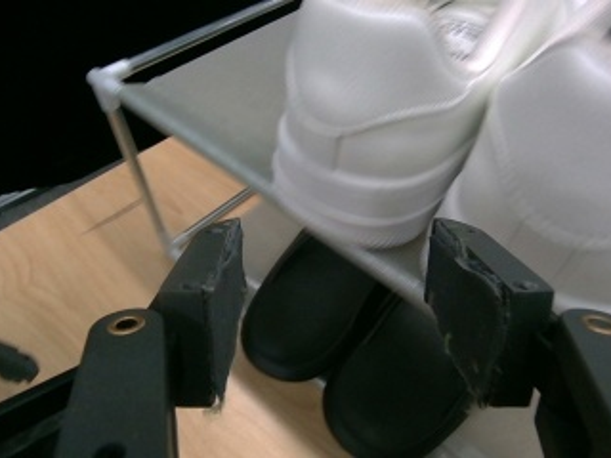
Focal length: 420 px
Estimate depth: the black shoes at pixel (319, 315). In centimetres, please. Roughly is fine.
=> About 34 centimetres.
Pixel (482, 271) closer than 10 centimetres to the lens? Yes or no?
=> yes
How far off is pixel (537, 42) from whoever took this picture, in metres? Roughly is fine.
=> Somewhere near 0.16 metres.
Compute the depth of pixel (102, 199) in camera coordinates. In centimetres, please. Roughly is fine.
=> It's about 48 centimetres away.
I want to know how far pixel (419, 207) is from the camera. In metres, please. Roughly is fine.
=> About 0.17 metres.
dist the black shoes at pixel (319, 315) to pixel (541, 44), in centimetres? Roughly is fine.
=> roughly 25 centimetres
